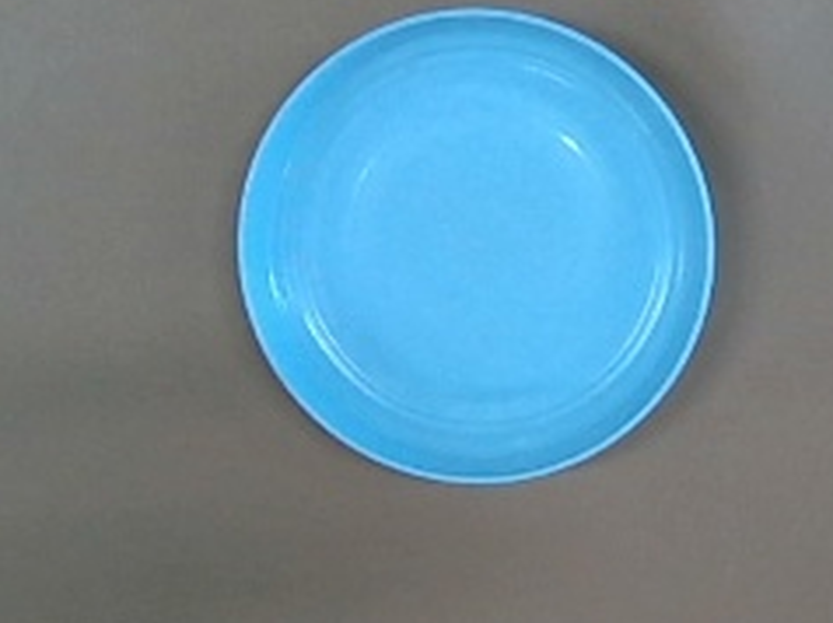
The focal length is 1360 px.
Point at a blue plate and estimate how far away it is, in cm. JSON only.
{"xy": [481, 250], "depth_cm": 58.0}
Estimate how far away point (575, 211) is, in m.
0.58
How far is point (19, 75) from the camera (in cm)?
58.2
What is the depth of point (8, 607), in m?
0.60
